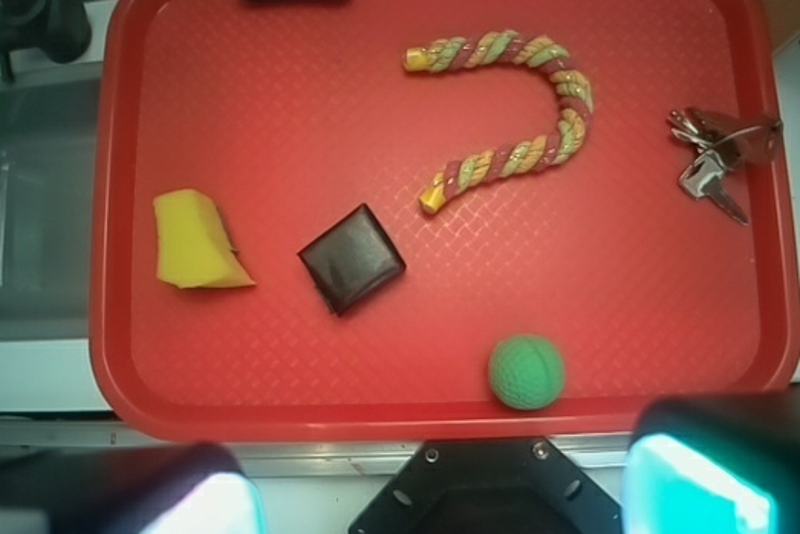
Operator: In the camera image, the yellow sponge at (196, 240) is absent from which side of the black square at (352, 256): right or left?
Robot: right
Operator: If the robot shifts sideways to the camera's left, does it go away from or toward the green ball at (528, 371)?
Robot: away from
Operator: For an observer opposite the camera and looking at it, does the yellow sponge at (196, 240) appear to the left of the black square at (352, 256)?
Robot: no
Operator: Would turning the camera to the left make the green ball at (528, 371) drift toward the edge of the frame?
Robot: yes
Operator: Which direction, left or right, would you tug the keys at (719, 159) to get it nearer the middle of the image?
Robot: left
